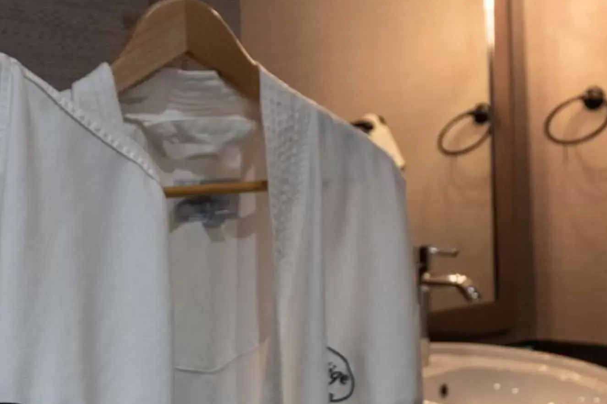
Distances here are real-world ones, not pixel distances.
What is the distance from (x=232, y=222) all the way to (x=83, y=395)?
0.96ft

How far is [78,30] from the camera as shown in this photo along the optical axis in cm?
84

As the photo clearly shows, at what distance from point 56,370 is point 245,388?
0.94ft

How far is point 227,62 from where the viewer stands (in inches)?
31.1

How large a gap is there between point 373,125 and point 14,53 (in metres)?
1.00

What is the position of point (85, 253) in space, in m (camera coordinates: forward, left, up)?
(0.62, 0.17, -0.04)

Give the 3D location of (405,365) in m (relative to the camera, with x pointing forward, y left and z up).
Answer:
(0.84, -0.10, -0.17)

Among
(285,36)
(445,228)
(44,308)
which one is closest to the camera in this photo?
(44,308)

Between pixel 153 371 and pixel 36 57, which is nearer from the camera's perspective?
pixel 153 371

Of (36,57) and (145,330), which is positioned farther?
(36,57)

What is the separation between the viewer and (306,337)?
0.76 meters

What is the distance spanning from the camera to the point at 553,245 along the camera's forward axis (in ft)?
7.01

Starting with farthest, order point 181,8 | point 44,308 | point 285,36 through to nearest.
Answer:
1. point 285,36
2. point 181,8
3. point 44,308

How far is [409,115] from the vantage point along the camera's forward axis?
179 cm

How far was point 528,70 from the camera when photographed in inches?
85.7

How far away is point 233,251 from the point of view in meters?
0.83

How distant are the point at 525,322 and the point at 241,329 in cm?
148

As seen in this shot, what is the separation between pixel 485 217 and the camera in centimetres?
200

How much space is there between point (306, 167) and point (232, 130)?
3.5 inches

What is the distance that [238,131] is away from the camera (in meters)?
0.82

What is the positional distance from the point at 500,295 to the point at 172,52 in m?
1.47

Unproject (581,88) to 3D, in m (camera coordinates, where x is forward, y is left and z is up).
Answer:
(2.08, -0.70, 0.29)

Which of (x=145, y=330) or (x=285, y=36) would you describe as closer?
(x=145, y=330)
